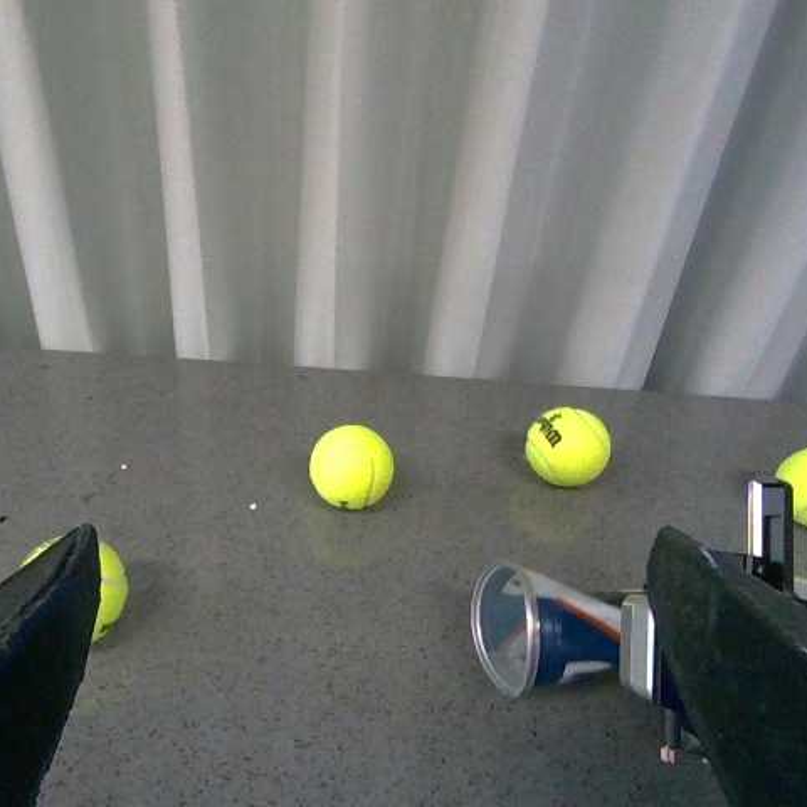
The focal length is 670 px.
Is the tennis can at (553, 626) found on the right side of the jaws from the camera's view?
Yep
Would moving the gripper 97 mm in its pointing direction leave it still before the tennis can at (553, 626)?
Yep
